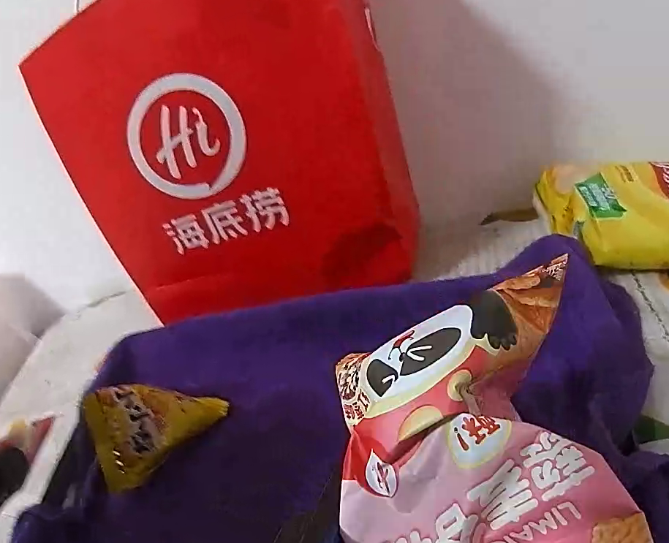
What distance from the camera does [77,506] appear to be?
0.732 ft

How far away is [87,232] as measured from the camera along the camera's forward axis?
47.2 centimetres

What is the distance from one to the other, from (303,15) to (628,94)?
0.27 meters

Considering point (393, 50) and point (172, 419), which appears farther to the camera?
point (393, 50)

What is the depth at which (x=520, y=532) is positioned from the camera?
0.06m

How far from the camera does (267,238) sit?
0.990ft

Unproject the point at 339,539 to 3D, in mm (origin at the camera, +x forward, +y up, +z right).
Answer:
(80, -54, -1)

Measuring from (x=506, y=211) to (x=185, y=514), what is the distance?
1.120 feet

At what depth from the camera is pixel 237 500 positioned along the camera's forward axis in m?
0.21

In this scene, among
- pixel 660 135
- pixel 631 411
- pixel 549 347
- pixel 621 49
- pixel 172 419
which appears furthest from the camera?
pixel 660 135

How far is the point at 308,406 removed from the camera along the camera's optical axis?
24.5cm

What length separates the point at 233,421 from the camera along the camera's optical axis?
0.26 m

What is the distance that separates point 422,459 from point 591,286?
0.561ft

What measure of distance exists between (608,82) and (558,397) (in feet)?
0.89

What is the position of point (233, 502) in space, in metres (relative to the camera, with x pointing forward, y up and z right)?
(0.207, -0.114, -0.058)

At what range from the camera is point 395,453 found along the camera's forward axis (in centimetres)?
8.1

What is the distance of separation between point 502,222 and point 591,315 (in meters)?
0.18

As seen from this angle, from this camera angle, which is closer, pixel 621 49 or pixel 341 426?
pixel 341 426

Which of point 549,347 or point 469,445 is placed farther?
point 549,347

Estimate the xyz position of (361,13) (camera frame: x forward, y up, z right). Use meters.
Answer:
(0.263, 0.172, 0.007)

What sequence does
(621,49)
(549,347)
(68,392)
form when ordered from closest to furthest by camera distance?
(549,347) < (621,49) < (68,392)

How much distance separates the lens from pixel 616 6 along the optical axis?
25.9cm

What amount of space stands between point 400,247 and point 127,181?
19.7 centimetres
